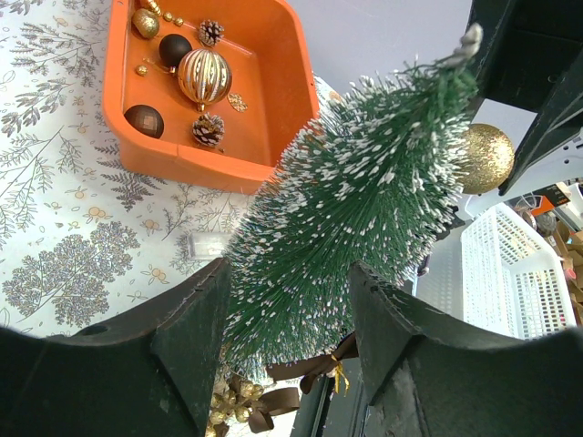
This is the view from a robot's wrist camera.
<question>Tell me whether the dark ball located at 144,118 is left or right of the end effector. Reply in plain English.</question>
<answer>To reach the dark ball located at 144,118, the hand has to go left.</answer>
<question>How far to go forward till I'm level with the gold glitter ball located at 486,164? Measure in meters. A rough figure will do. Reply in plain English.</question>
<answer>The remaining forward travel before the fingers are even with the gold glitter ball located at 486,164 is 0.06 meters.</answer>
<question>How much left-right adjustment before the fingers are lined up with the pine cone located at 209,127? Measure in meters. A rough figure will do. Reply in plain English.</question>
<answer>Lining my fingers up with the pine cone located at 209,127 takes a sideways move of 0.11 meters to the left.</answer>
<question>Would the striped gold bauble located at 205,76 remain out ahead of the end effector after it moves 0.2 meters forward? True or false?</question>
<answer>true</answer>
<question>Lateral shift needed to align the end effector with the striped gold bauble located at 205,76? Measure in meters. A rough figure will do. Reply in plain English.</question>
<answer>Centering the tool tip on the striped gold bauble located at 205,76 calls for a sideways translation of 0.12 meters to the left.</answer>
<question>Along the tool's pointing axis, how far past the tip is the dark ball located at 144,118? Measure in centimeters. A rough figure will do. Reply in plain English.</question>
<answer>Along the tool axis, the dark ball located at 144,118 sits beyond the tool tip by 28 centimeters.</answer>
